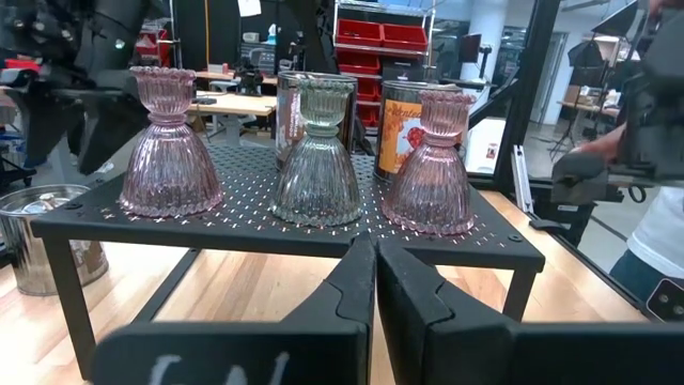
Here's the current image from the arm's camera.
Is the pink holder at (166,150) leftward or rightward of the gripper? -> left
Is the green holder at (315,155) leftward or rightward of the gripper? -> left
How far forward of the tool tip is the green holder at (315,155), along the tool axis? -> 12.9 cm
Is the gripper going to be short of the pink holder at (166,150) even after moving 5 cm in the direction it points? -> yes
